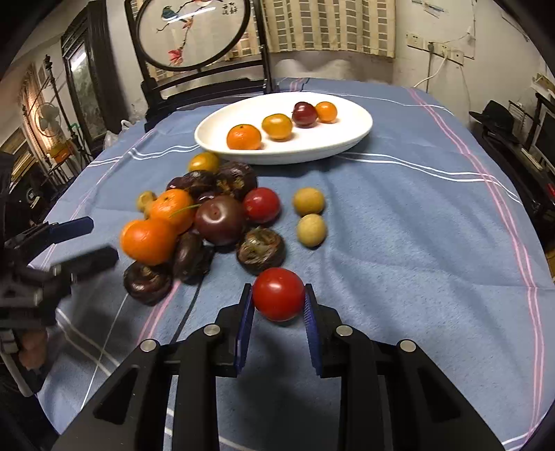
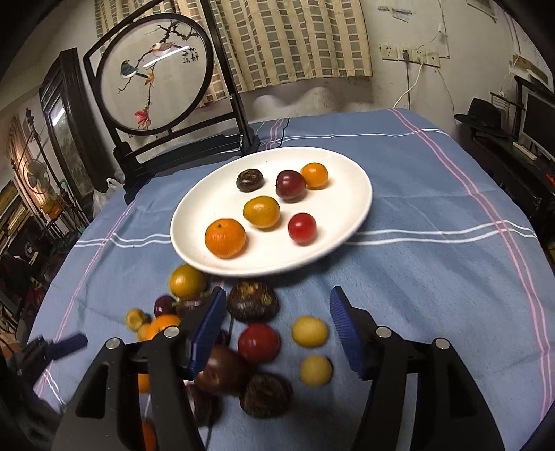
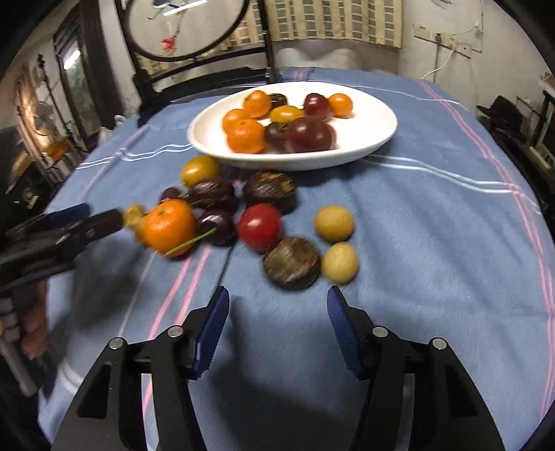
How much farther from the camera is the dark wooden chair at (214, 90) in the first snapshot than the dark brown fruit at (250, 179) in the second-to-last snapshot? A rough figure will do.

12 centimeters.

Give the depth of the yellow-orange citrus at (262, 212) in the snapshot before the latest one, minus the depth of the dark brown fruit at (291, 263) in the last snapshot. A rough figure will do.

11 centimeters.

